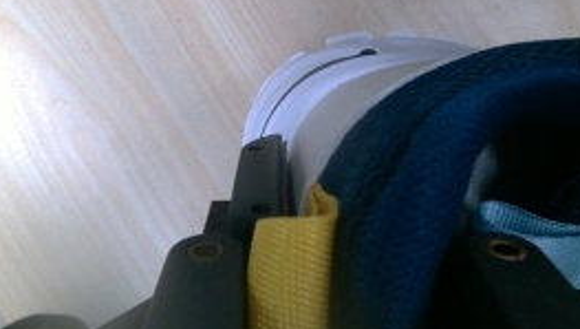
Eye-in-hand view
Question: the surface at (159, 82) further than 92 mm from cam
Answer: Yes.

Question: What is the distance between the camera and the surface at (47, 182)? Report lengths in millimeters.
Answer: 189 mm.

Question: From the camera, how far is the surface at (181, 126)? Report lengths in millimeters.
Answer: 184 mm.

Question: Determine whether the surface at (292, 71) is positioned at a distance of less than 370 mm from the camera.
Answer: Yes.

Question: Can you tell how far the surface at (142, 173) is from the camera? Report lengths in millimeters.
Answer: 187 mm.

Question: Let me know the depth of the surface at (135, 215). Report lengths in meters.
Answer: 0.189 m.

